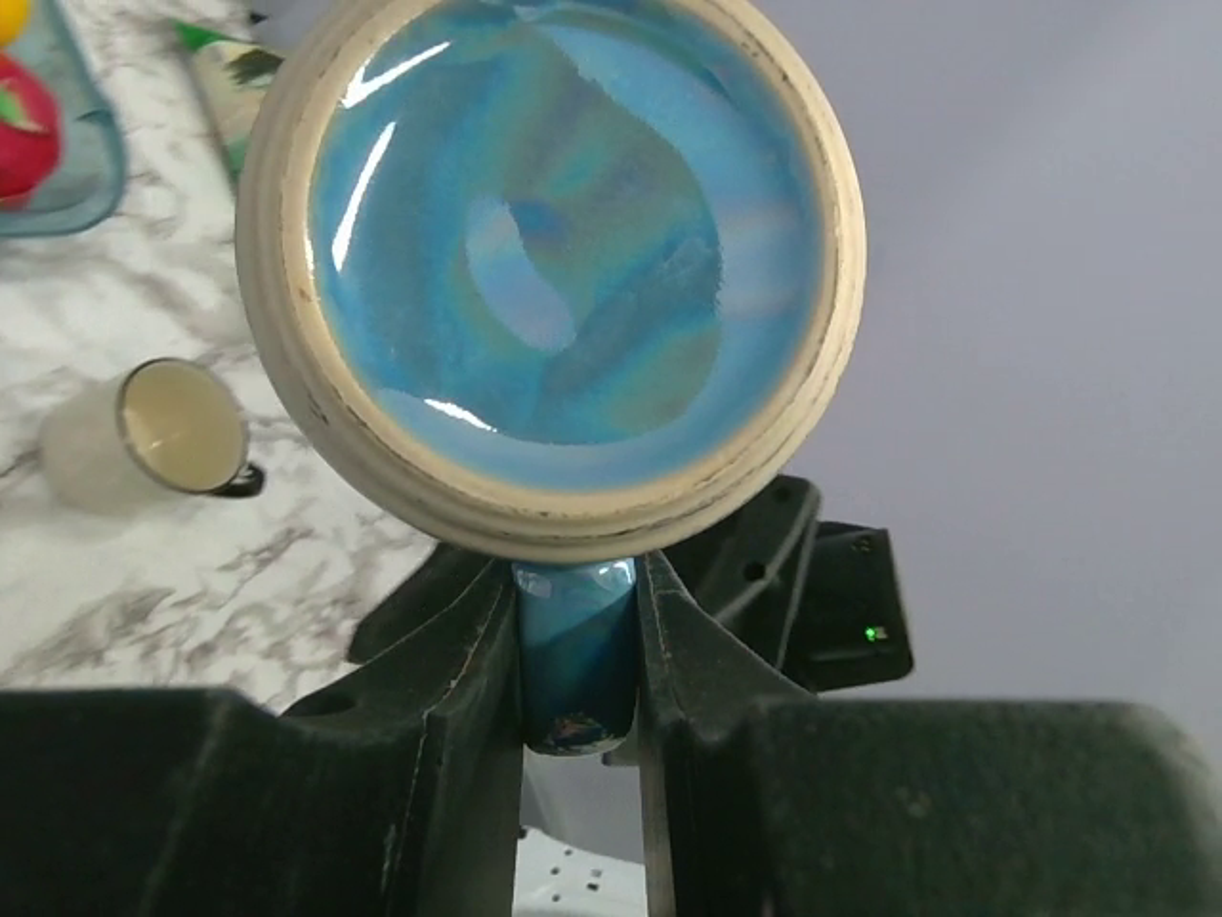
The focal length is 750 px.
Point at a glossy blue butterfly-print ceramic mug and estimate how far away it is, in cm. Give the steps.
Pixel: (554, 234)
Opposite edges: (272, 377), (837, 377)
Apparent size = 837 - 272 = 565 px
Real size ≈ 6.7 cm
Distance = focal length * real size / apparent size = 750 * 6.7 / 565 = 8.9 cm
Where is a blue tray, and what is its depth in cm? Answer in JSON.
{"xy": [83, 191], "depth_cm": 45.6}
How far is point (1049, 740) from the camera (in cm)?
3.4
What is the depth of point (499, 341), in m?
0.088
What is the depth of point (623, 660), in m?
0.088
